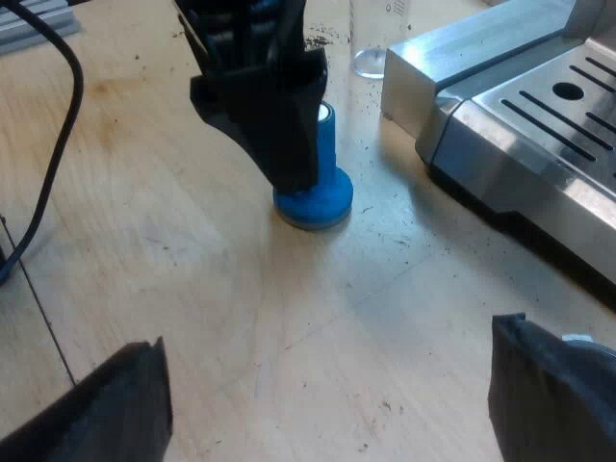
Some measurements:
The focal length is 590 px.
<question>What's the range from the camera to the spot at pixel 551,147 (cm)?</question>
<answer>The camera is 32.5 cm from the spot at pixel 551,147.</answer>
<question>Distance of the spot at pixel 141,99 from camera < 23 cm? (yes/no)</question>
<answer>No</answer>
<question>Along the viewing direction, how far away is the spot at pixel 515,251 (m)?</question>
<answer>Roughly 0.349 m.</answer>
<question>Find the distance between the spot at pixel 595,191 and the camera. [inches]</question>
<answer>12.0 in.</answer>
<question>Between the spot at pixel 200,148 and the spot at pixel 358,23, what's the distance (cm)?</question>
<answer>It comes to 15.2 cm.</answer>
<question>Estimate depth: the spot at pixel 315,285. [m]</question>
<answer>Around 0.332 m.</answer>
